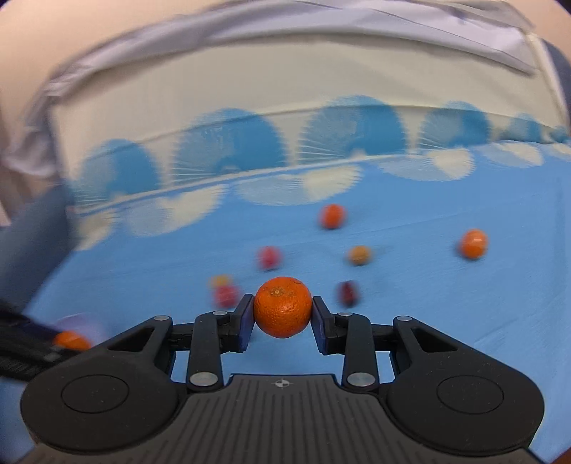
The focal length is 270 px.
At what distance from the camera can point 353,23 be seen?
428 millimetres

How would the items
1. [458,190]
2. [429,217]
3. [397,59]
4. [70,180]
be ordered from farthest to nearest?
1. [70,180]
2. [397,59]
3. [458,190]
4. [429,217]

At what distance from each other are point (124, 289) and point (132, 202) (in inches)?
11.84

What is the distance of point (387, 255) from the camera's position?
32.4 centimetres

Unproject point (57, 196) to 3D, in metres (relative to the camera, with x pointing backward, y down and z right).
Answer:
(-0.509, -0.113, -0.600)

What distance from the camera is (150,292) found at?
1.165ft

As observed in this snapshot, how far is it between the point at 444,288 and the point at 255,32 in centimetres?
58.0

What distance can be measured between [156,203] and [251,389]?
0.61 m

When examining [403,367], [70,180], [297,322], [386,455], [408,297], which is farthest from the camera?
[70,180]

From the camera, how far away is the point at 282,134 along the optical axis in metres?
0.55

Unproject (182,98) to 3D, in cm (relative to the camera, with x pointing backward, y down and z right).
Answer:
(-49.9, -31.1, -22.5)

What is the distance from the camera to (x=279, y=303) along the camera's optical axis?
0.12 m

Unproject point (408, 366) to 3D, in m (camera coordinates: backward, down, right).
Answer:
(-0.063, 0.036, 0.035)

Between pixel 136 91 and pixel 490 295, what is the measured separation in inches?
29.46

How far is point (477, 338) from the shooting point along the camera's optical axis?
199mm

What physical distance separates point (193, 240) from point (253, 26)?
46.5 cm

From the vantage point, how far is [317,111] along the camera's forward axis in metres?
0.53

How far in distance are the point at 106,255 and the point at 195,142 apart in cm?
31.1

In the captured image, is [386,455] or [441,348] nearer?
[386,455]

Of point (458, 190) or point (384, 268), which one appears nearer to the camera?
point (384, 268)

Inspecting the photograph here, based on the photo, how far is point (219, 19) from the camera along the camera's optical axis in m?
0.41

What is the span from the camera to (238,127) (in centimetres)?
53.6

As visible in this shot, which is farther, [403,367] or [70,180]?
[70,180]
